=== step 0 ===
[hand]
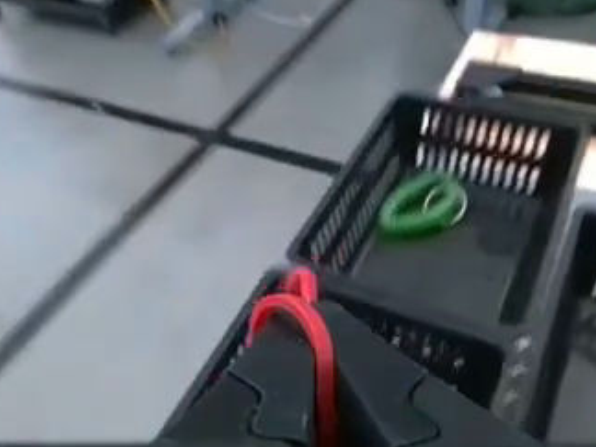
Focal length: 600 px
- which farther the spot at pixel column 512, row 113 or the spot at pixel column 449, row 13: the spot at pixel column 449, row 13
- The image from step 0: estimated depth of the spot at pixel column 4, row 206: 1.91 m
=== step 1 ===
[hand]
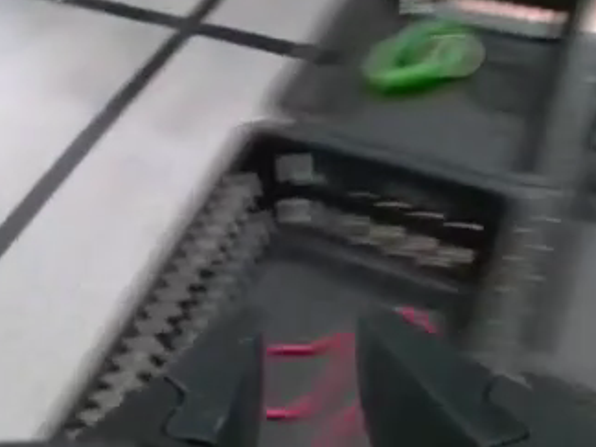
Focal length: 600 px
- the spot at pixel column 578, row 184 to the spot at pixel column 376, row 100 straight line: 0.11 m
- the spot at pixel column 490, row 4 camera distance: 0.33 m
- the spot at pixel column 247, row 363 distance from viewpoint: 0.08 m
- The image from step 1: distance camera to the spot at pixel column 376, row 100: 0.32 m
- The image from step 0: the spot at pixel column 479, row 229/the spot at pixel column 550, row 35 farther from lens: the spot at pixel column 550, row 35
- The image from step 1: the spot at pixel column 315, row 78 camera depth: 0.28 m
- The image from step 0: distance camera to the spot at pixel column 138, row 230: 1.77 m
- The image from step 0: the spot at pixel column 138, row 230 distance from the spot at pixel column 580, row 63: 1.35 m
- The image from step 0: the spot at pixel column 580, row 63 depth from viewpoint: 0.71 m
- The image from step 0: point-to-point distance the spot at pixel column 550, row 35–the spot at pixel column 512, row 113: 2.18 m
